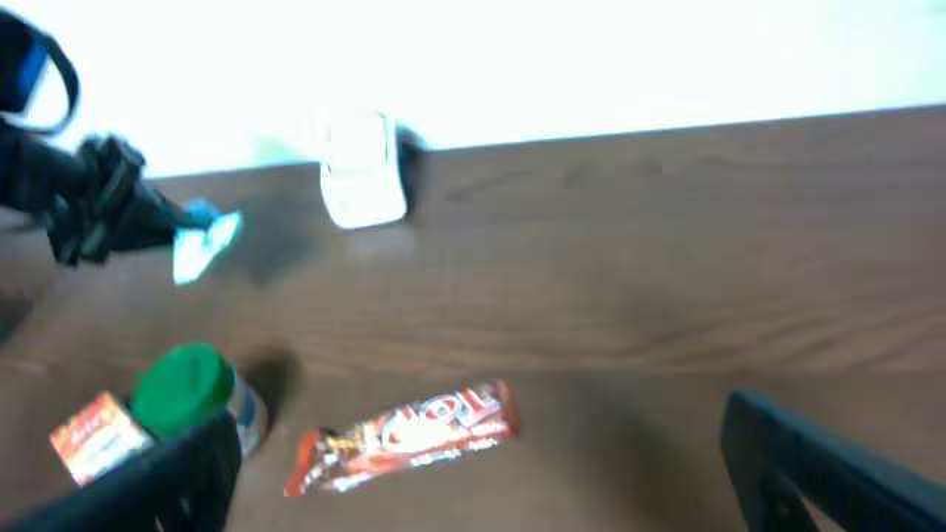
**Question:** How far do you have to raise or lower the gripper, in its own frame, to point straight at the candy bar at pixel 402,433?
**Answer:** down: 19.2 cm

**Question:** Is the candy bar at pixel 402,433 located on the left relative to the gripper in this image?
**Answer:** yes

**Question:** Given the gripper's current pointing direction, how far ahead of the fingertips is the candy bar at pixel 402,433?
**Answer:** 20.0 cm

